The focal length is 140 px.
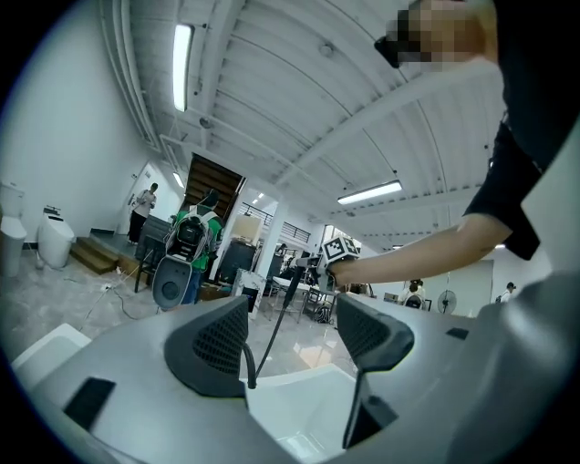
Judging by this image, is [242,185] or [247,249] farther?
[242,185]

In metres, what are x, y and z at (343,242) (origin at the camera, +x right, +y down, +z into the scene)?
(0.145, 0.030, 0.358)

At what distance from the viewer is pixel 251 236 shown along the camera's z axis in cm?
403.2

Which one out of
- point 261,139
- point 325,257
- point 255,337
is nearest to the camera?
point 325,257

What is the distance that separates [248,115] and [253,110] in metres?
0.133

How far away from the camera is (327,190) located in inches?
112.53

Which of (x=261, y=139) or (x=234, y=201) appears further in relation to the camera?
(x=234, y=201)

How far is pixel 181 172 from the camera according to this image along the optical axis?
345.1 centimetres

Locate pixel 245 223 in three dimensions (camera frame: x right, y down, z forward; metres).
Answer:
(-1.390, -0.258, 4.217)

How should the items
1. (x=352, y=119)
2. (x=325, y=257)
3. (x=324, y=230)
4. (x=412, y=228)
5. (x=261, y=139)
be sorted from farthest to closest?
1. (x=324, y=230)
2. (x=412, y=228)
3. (x=261, y=139)
4. (x=352, y=119)
5. (x=325, y=257)

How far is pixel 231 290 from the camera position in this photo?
2455 millimetres

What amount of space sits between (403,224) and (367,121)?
3102 mm

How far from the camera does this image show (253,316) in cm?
216.3

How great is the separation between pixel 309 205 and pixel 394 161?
2.215 meters

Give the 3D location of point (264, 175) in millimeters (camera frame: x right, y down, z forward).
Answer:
(-577, -1250, 2886)

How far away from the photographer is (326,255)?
0.375 m

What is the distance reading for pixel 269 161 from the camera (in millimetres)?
2566

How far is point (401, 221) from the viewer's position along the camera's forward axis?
294.8cm

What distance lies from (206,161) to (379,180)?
11.956 feet

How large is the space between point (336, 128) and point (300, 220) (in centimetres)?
391.2

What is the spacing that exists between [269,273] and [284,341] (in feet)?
5.144

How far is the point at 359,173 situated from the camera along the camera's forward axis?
2099 millimetres

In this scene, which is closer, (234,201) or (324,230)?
(234,201)
